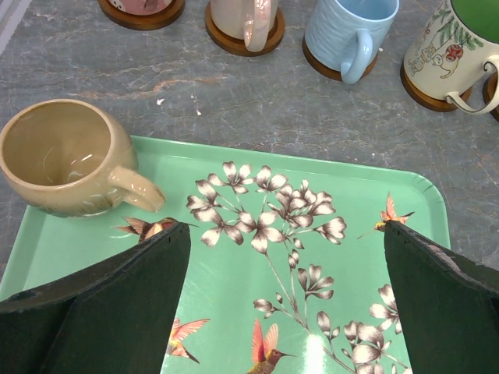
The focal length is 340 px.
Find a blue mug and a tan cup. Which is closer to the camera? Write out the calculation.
Blue mug: pixel (349, 23), depth ≈ 38.4 cm
Tan cup: pixel (65, 152), depth ≈ 33.3 cm
Comparison: 33.3 < 38.4
Answer: tan cup
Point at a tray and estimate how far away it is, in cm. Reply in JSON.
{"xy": [232, 295], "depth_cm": 33.9}
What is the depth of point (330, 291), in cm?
36.0
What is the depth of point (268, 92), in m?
0.437
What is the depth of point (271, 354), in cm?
32.8
